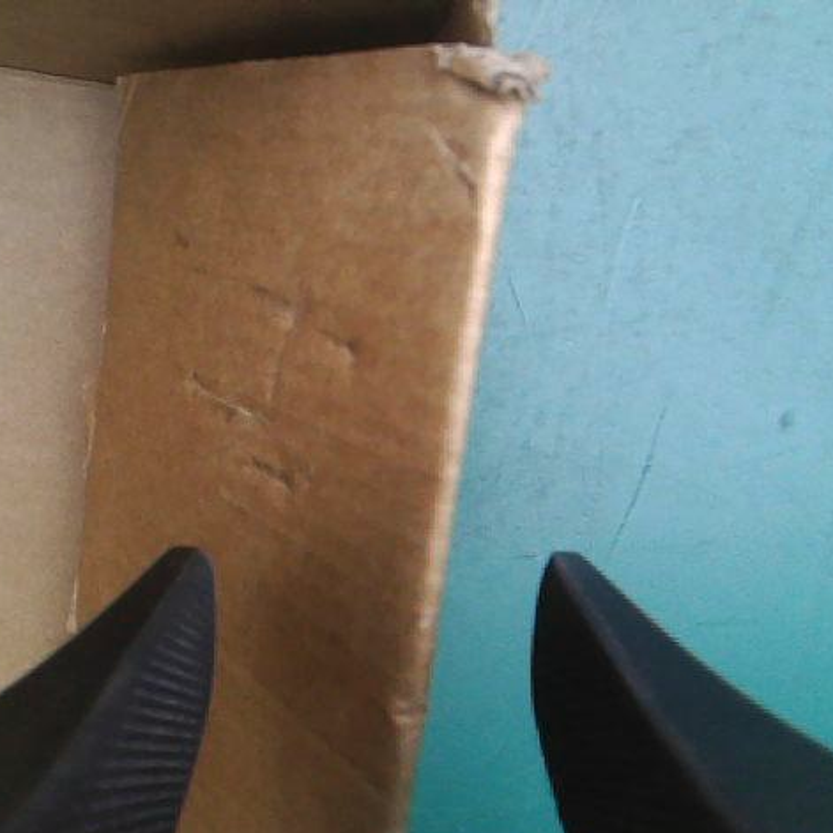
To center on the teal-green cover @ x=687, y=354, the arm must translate right.
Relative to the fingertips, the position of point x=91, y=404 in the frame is higher.
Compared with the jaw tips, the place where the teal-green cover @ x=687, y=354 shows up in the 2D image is higher.
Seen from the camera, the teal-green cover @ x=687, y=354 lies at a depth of 22 cm.
